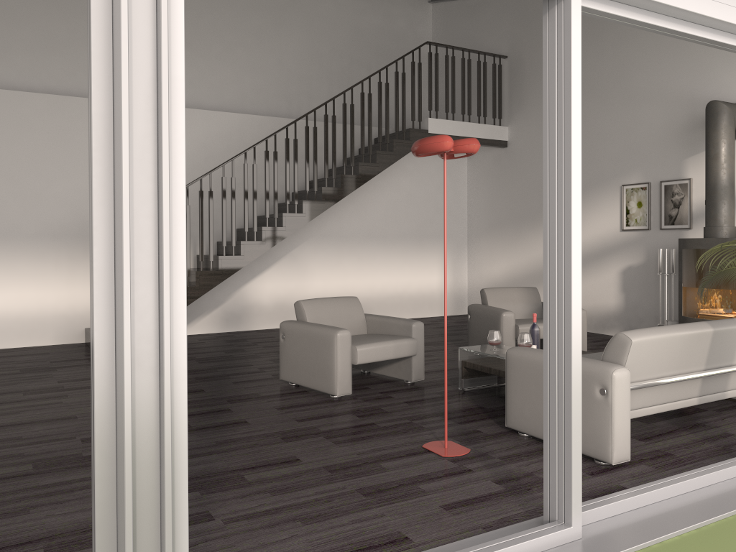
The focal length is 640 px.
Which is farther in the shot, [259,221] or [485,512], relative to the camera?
[259,221]

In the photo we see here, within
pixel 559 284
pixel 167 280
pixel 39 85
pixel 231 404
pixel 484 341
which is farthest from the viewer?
pixel 39 85

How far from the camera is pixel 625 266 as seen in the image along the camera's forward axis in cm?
802

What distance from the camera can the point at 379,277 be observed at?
32.5 ft

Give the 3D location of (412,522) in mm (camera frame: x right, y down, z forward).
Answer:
(192, 1160, 2720)

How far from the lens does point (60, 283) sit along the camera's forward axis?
7.68 metres

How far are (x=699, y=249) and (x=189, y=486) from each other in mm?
5460

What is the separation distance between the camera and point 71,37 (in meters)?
8.63

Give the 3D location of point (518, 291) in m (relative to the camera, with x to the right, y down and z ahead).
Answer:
(1.64, 0.44, 6.92)

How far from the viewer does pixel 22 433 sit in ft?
13.3

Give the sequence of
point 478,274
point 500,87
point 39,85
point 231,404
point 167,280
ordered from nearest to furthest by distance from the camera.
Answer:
point 167,280
point 231,404
point 39,85
point 500,87
point 478,274

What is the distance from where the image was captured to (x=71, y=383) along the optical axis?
551cm

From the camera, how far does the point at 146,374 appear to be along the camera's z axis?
1.69 metres

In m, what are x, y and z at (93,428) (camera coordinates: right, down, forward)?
(-0.74, 0.48, 1.71)

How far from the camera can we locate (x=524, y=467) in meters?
3.39

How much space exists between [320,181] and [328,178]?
0.84ft

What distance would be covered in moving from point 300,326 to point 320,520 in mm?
2547

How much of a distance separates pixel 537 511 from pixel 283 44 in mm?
8821

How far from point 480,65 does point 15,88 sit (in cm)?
646

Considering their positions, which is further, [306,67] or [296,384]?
[306,67]

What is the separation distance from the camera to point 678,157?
739cm

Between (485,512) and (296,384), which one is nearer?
(485,512)

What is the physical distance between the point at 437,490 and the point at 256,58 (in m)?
8.28
